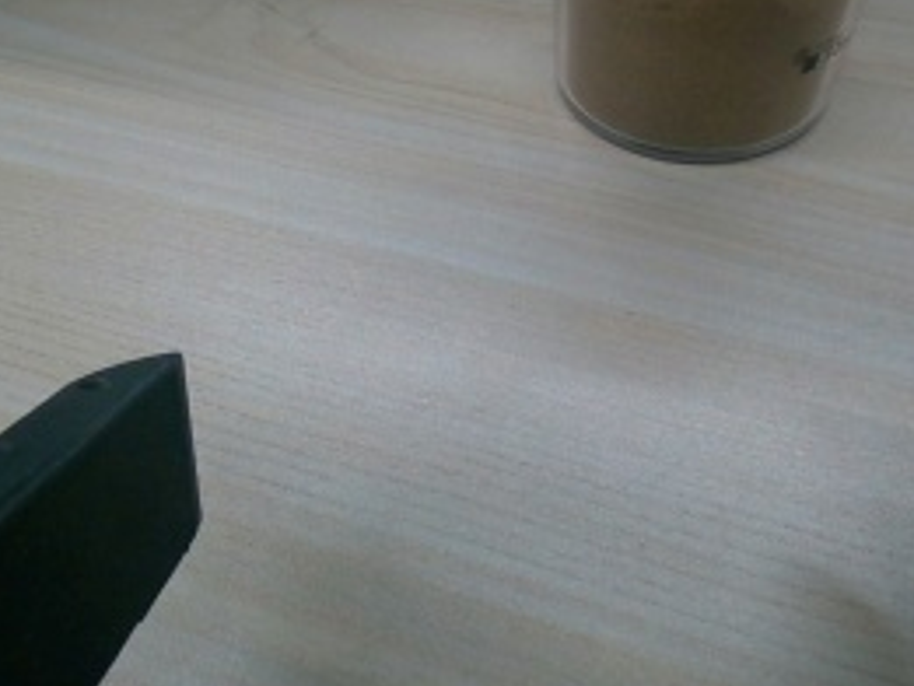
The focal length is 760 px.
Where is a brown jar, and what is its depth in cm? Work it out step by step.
Location: (712, 26)
Edge pixels: (558, 34), (849, 34)
Apparent size = 849 - 558 = 291 px
Real size ≈ 8.0 cm
Distance = focal length · real size / apparent size = 760 · 8.0 / 291 = 20.9 cm
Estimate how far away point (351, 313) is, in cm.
19.8
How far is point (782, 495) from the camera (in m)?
0.162
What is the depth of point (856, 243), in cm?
20.3
